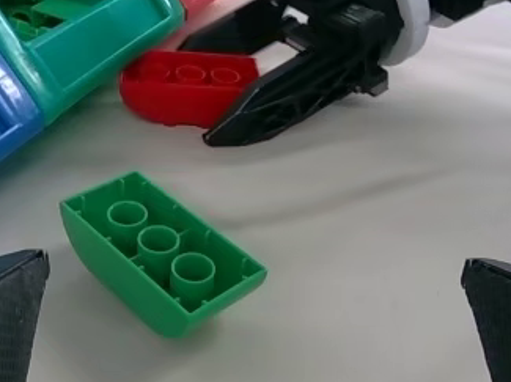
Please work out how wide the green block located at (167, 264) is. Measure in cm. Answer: 3.4 cm
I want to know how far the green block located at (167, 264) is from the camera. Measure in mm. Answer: 184 mm
